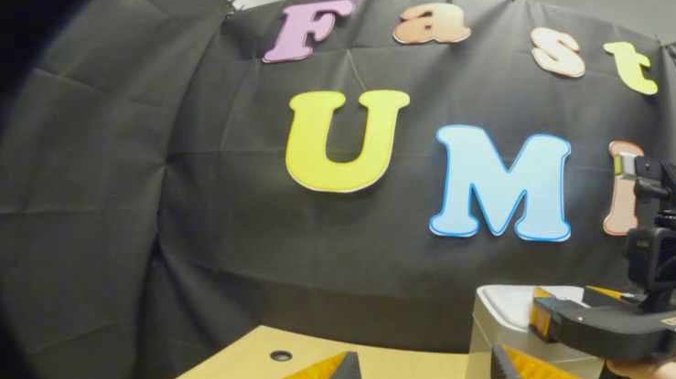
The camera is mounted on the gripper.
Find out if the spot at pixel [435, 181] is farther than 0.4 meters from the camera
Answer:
yes
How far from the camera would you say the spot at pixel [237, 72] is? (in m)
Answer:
approximately 1.052 meters
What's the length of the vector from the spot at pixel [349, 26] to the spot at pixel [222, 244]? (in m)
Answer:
approximately 0.971 meters
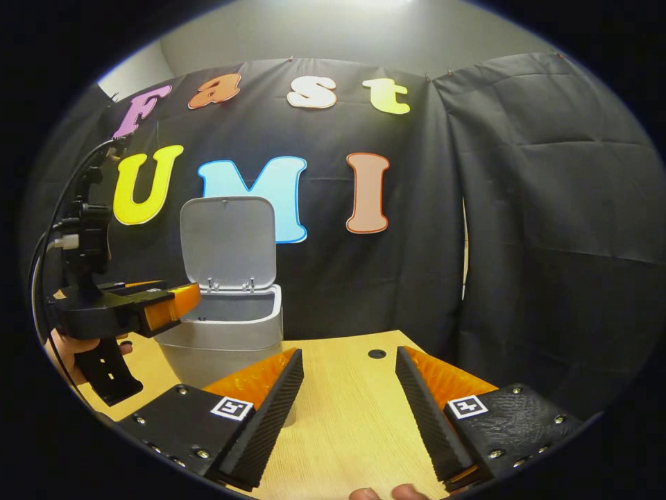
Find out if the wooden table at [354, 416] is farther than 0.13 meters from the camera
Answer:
yes
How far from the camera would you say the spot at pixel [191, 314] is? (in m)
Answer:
approximately 0.365 meters
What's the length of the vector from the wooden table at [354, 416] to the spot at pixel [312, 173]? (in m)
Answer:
approximately 0.710 meters
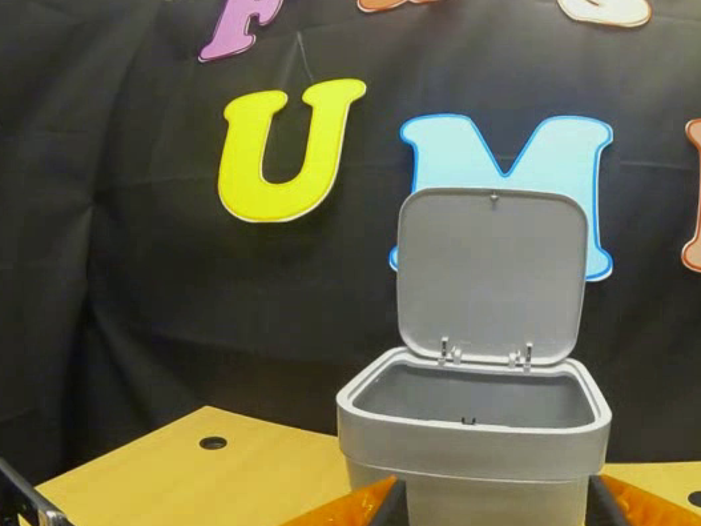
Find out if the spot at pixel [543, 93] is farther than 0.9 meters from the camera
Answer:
no
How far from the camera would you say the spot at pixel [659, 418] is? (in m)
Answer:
approximately 0.537 meters
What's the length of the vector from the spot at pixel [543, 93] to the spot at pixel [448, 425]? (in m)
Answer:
approximately 0.615 meters
